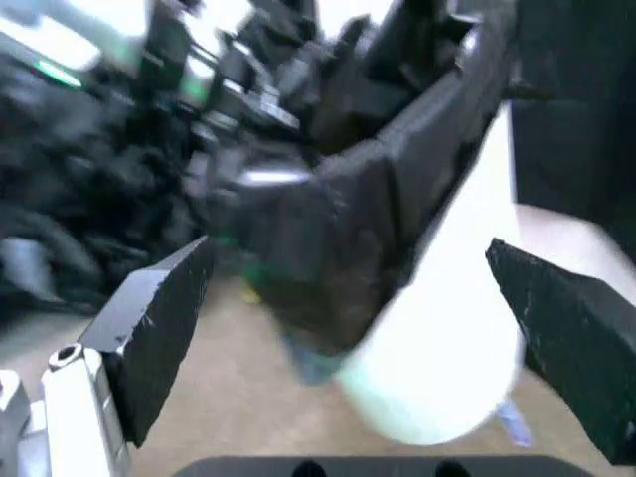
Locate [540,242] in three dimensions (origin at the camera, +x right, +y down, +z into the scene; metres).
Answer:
(0.334, 0.003, 0.470)

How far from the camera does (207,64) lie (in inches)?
12.08

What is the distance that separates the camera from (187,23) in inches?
11.60

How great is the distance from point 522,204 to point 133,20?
1.687ft

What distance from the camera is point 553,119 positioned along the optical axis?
408 millimetres

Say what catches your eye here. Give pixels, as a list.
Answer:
- trash bin [447, 367]

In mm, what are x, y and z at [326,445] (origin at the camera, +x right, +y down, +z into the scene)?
(19, 226, 471)

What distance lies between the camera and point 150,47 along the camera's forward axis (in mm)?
291

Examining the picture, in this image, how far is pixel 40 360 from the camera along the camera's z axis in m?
0.61

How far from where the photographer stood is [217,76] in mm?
315

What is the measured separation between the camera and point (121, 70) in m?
0.29

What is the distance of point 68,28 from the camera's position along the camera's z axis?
272mm

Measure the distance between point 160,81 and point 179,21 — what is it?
0.146ft
